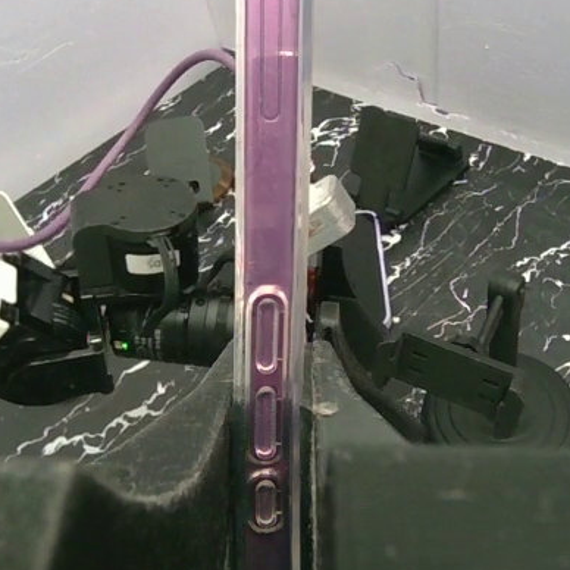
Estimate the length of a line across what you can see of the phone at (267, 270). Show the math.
Actual size ~ 1.0 cm
Endpoints: (236, 270), (305, 271)
Apparent size = sqrt((305 - 236)**2 + (271 - 270)**2) = 69 px
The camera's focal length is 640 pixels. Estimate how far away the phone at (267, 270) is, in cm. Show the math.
Depth = focal length * actual size / apparent size = 640 * 1.0 / 69 = 9.3 cm
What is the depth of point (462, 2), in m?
0.640
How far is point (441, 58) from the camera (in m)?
0.701
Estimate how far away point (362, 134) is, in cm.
61.7
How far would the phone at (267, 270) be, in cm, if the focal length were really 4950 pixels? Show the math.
Depth = focal length * actual size / apparent size = 4950 * 1.0 / 69 = 71.7 cm
